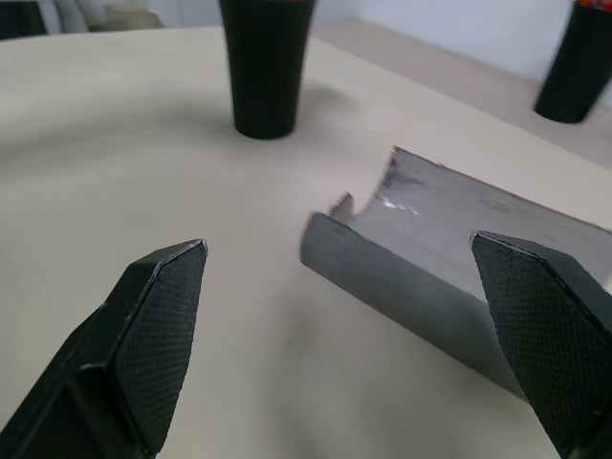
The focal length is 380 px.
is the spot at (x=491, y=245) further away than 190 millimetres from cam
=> no
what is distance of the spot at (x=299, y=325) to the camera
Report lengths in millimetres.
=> Looks like 190 millimetres.
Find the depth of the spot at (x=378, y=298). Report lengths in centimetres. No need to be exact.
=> It's roughly 20 centimetres from the lens.
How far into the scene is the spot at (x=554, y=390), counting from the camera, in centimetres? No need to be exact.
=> I'd estimate 7 centimetres.
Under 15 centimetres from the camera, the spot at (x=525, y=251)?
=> yes
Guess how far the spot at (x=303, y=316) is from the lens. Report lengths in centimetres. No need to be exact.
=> The camera is 19 centimetres from the spot at (x=303, y=316).
